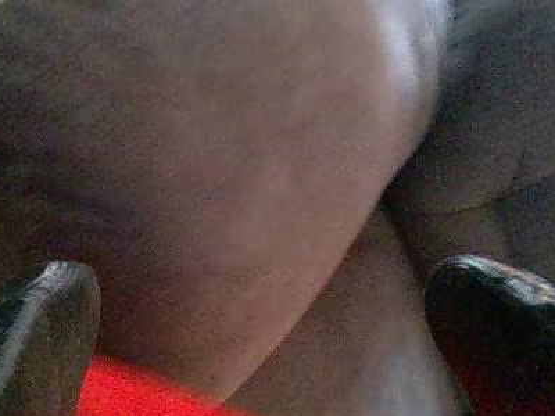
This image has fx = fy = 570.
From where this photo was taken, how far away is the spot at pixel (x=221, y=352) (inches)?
10.7 inches.
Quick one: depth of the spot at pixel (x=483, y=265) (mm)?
95 millimetres.
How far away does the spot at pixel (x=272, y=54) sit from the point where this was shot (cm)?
29.4 centimetres.
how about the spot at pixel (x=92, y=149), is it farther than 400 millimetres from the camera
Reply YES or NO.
NO.
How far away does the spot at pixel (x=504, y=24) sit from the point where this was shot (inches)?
24.5 inches.
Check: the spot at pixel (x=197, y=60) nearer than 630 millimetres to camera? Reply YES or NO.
YES.
